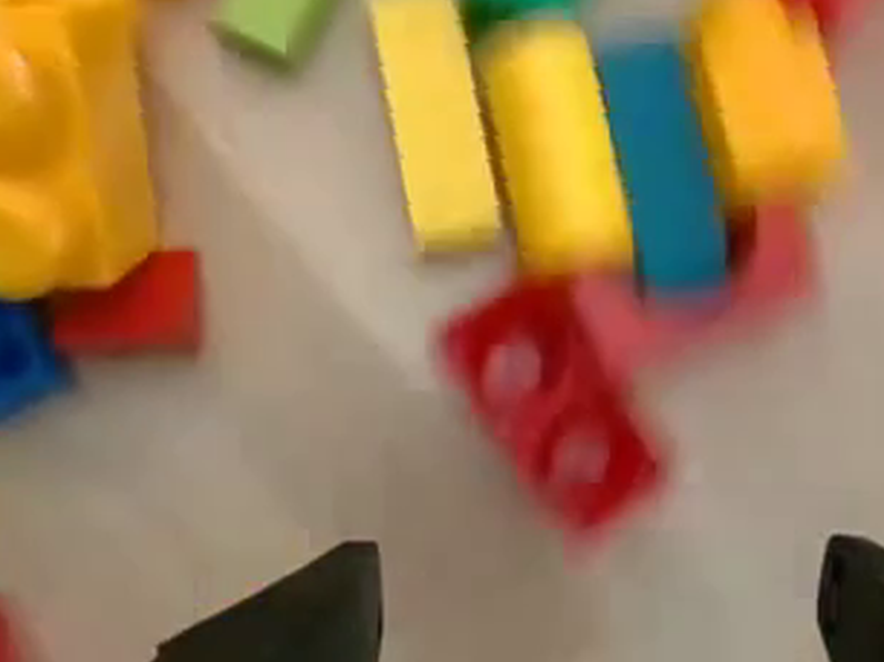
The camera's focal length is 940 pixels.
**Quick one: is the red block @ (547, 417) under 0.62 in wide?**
no

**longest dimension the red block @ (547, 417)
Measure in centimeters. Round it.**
about 6 cm

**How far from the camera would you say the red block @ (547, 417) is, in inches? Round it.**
about 9 in

